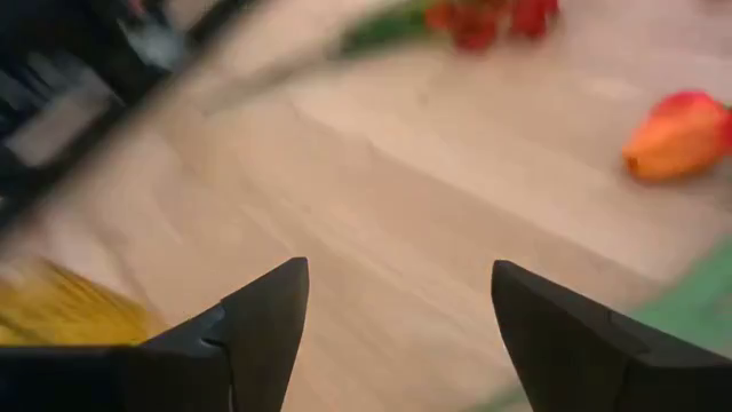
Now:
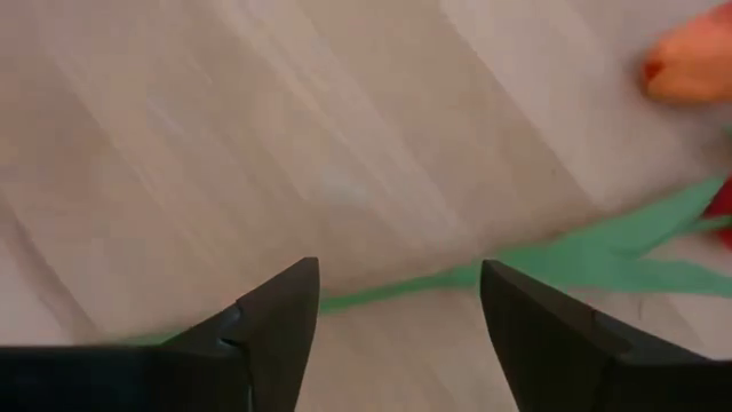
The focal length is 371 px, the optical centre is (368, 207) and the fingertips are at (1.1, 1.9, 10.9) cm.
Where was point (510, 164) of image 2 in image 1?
[555, 269]
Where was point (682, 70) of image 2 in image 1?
[649, 155]
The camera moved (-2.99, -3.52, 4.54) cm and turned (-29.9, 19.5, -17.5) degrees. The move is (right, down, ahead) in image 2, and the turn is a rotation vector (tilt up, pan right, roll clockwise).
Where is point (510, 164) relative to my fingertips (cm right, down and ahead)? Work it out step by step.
Same point in image 1: (555, 269)
Lens distortion: small
With the camera's turn undone = (555, 269) rotated by (29.9, -19.5, 17.5) degrees = (421, 106)
Disparity in x = 421 - 510 = -89 px
Pixels from centre = 421 - 368 = 53 px
Depth = (focal length * move right - pixels from centre * move ahead) / disparity = (371 * (-2.99) - 53 * 4.54) / (-89) = (-1109.29 - 240.62) / (-89) = -1349.91 / (-89) = 15.2 cm
Right of the camera = (x - centre x) * depth / focal length = (510 - 368) * 15.2 / 371 = 5.8 cm
Down from the camera = (y - centre y) * depth / focal length = (164 - 207) * 15.2 / 371 = -1.8 cm
From the fingertips = (right, down, depth) - fingertips = (5.8, -1.8, 15.2) - (1.1, 1.9, 10.9) = (4.7, -3.7, 4.3) cm
Between the fingers? no
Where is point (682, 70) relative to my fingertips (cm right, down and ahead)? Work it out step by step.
Same point in image 1: (649, 155)
Lens distortion: small
With the camera's turn undone = (649, 155) rotated by (29.9, -19.5, 17.5) degrees = (543, 31)
Disparity in x = 543 - 682 = -139 px
Pixels from centre = 543 - 368 = 175 px
Depth = (focal length * move right - pixels from centre * move ahead) / disparity = (371 * (-2.99) - 175 * 4.54) / (-139) = (-1109.29 - 794.5) / (-139) = -1903.79 / (-139) = 13.7 cm
Right of the camera = (x - centre x) * depth / focal length = (682 - 368) * 13.7 / 371 = 11.6 cm
Down from the camera = (y - centre y) * depth / focal length = (70 - 207) * 13.7 / 371 = -5.1 cm
From the fingertips = (right, down, depth) - fingertips = (11.6, -5.1, 13.7) - (1.1, 1.9, 10.9) = (10.5, -7.0, 2.8) cm
Between the fingers? no
